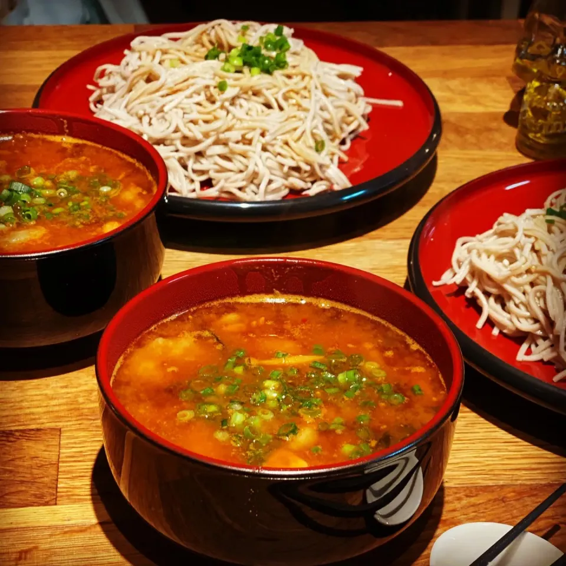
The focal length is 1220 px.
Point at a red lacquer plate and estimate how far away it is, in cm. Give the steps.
Pixel: (367, 153)
Edges: (36, 97), (437, 141)
Size in the image = √((437 − 36)² + (141 − 97)²) = 403 px
Physical size ≈ 24.5 cm
Depth = focal length × physical size / size in the image = 1220 × 24.5 / 403 = 74.2 cm
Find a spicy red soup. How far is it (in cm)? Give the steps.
Pixel: (279, 382)
Edges: (114, 375), (444, 387)
Size in the image = √((444 − 114)² + (387 − 375)²) = 330 px
Physical size ≈ 13.5 cm
Depth = focal length × physical size / size in the image = 1220 × 13.5 / 330 = 49.9 cm
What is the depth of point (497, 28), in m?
0.917
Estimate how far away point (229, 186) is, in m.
0.693
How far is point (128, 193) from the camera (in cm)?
59.1
